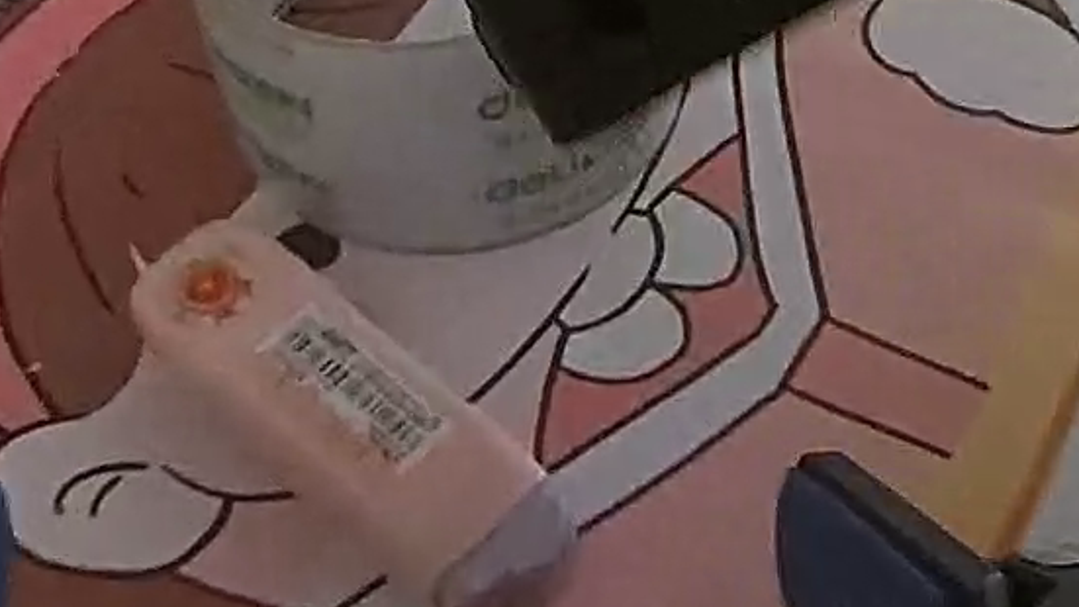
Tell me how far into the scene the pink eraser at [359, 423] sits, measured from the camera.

roughly 7.7 in

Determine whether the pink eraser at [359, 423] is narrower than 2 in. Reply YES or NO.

YES

